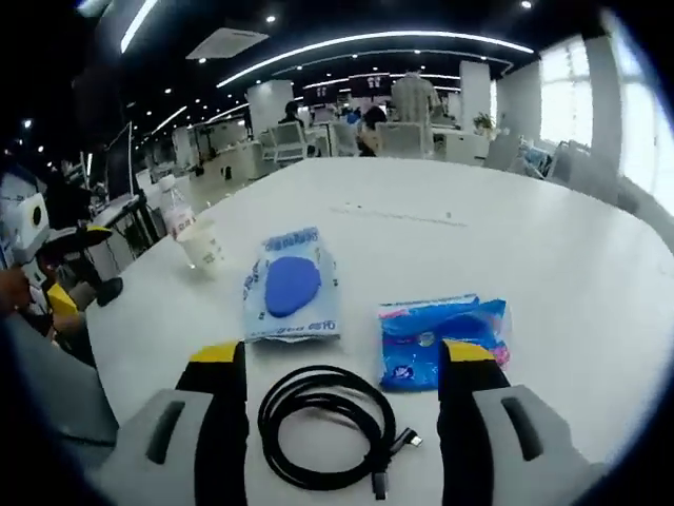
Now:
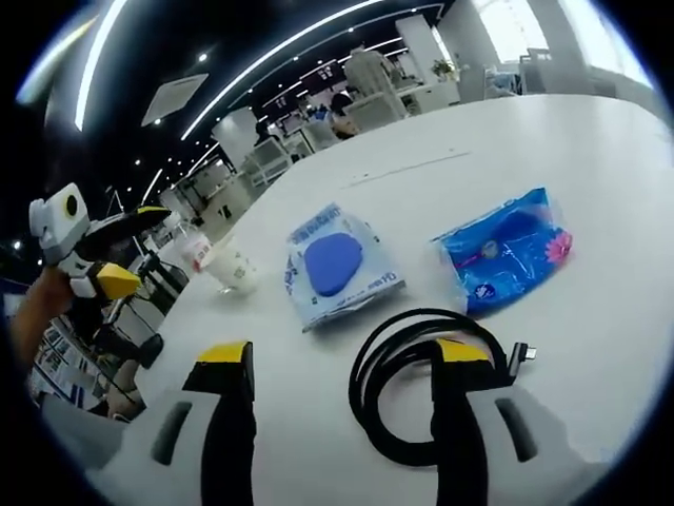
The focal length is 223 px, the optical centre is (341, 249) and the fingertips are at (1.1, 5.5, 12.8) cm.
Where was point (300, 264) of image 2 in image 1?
[263, 273]
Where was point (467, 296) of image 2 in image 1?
[384, 372]
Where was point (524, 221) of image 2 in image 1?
[472, 325]
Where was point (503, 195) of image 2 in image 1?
[472, 284]
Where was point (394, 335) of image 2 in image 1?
[313, 377]
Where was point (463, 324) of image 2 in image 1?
[373, 392]
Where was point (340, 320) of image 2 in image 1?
[277, 344]
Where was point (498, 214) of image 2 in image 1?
[451, 309]
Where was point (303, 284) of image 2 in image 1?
[259, 294]
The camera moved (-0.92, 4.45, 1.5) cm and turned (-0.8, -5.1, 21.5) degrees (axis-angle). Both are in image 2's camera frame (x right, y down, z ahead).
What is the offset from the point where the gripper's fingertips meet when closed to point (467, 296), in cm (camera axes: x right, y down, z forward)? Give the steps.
In image 1: (384, 372)
Lens distortion: too large to triangulate
Estimated depth ≈ 14.7 cm
Right of the camera ≈ 9.5 cm
Down from the camera ≈ 3.6 cm
From the fingertips = (right, down, depth) - fingertips = (9.5, 3.6, 14.7) - (1.1, 5.5, 12.8) = (8.4, -1.9, 1.9) cm
Between the fingers? no
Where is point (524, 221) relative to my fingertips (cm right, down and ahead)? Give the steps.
In image 1: (472, 325)
Lens distortion: too large to triangulate
Estimated depth ≈ 15.2 cm
Right of the camera ≈ 16.8 cm
Down from the camera ≈ -2.5 cm
From the fingertips = (right, down, depth) - fingertips = (16.8, -2.5, 15.2) - (1.1, 5.5, 12.8) = (15.7, -8.0, 2.4) cm
Between the fingers? no
